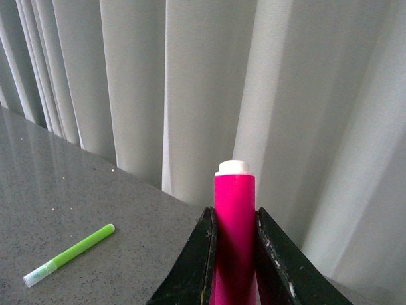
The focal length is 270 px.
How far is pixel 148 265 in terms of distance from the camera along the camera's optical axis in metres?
0.376

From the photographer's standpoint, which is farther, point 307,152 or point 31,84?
point 31,84

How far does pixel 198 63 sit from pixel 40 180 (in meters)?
0.407

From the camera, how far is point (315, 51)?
32.2 centimetres

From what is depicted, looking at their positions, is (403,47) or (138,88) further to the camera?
(138,88)

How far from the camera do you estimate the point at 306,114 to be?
369 millimetres

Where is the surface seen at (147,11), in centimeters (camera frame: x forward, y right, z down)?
(42.8, -8.9, -22.7)

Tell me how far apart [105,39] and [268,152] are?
1.091 ft

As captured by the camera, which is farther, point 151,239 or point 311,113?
point 151,239

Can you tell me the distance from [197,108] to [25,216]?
0.345 meters

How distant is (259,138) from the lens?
362 millimetres

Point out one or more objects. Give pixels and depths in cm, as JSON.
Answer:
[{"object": "pink pen", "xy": [234, 194], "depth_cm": 9.0}]

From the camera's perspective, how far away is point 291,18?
0.957 feet

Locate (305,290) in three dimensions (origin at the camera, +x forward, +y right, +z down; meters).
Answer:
(0.059, 0.023, 0.032)

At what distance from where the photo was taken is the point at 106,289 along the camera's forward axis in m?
0.337

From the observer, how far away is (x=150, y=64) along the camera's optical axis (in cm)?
47.2

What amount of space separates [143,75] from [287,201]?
33.8cm

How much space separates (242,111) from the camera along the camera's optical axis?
37.7cm
